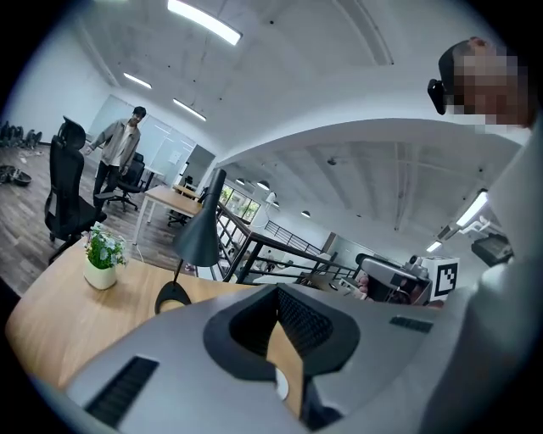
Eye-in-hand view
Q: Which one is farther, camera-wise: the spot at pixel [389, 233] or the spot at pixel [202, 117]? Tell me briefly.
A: Probably the spot at pixel [389, 233].
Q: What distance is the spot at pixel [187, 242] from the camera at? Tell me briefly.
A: It's about 29.0 cm away.
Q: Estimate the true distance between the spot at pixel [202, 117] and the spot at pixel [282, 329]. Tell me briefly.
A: It's about 502.6 cm.
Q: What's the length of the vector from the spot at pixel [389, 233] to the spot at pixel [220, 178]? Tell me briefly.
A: Around 622.6 cm, point to point.
